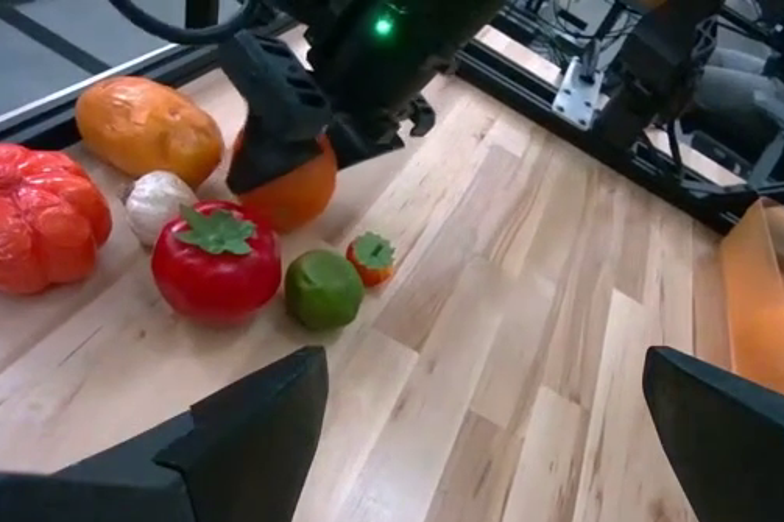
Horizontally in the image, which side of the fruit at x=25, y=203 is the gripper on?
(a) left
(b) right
b
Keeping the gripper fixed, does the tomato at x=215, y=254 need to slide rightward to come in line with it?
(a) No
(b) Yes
b
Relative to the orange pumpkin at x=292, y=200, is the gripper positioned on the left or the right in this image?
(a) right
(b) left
a
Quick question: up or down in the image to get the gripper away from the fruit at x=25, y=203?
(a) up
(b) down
b
